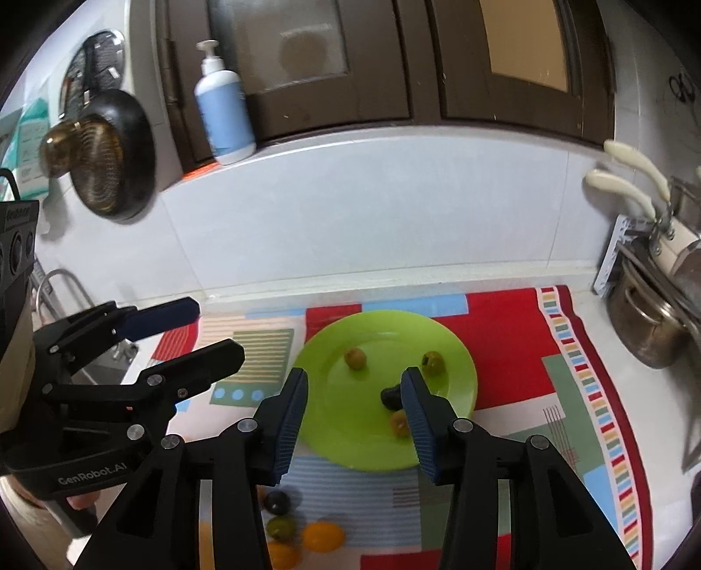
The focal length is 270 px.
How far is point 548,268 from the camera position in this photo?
0.356 meters

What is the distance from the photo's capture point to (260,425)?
0.078m

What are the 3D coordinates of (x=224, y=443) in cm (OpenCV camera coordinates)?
(-3.9, 4.2, 6.6)

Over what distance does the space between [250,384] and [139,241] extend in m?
0.318

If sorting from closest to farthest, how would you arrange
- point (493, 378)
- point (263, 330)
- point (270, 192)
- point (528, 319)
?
point (493, 378) → point (270, 192) → point (528, 319) → point (263, 330)

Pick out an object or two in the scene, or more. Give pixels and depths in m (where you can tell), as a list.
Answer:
- green plate (350, 425): 0.270 m
- dark fruit (277, 502): 0.191 m
- sink tap (59, 273)
- pump bottle (223, 118): 0.246 m
- dark pan (111, 153)
- green fruit (281, 525): 0.173 m

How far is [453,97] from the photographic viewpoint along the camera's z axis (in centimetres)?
26.8

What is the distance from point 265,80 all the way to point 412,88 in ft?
0.669

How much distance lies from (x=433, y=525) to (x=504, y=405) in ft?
0.508

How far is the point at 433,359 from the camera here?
0.293 meters

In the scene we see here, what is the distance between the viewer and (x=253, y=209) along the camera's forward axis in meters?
0.324

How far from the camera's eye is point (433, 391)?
11.25 inches

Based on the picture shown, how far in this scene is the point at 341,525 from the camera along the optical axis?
18.9 centimetres

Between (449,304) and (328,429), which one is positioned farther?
(449,304)

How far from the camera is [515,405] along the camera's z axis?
0.255 m

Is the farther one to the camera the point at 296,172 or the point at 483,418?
the point at 296,172

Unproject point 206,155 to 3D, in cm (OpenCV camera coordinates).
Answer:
(-22.9, -22.6, 32.6)

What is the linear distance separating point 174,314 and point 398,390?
21.9cm
